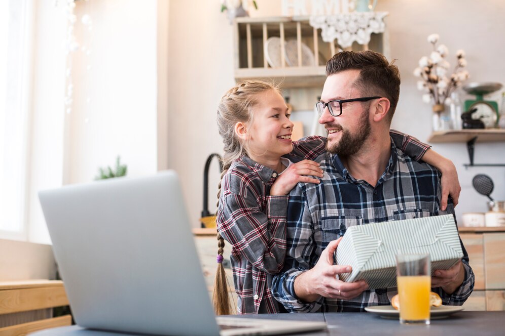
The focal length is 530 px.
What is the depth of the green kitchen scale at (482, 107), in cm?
315.0
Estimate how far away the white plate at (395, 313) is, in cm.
92.4
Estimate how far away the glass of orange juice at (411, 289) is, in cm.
84.2
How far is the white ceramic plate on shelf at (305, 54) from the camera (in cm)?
317.4
